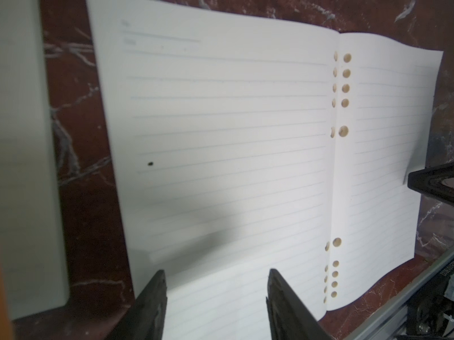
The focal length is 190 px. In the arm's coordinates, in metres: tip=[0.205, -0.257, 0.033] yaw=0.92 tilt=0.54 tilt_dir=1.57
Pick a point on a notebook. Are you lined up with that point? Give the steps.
Notebook: pixel (269, 119)
Where the gripper would land: (200, 253)
Offset right in the image ≈ 0.046 m
Offset up in the image ≈ 0.075 m
Image right, in the arm's axes = (cos(yaw), sin(yaw)) = (cos(0.92), sin(0.92)) = (0.606, 0.796)
Image up, in the arm's axes = (-sin(yaw), cos(yaw)) = (-0.796, 0.606)
Move = offset right × image right + offset up × image up = 0.046 × (0.606, 0.796) + 0.075 × (-0.796, 0.606) = (-0.032, 0.082) m
Target = tip + move = (0.205, -0.257) + (-0.032, 0.082) = (0.173, -0.175) m
Length of the move = √((-0.032)² + 0.082²) = 0.088 m
Lined up (within 0.02 m)? 0.088 ≥ 0.02, so no
